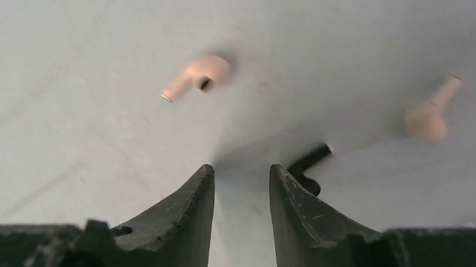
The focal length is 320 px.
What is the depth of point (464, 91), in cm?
14.6
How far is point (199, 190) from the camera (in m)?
0.116
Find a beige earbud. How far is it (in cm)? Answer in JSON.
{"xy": [207, 70], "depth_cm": 14.2}
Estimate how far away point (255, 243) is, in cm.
16.4
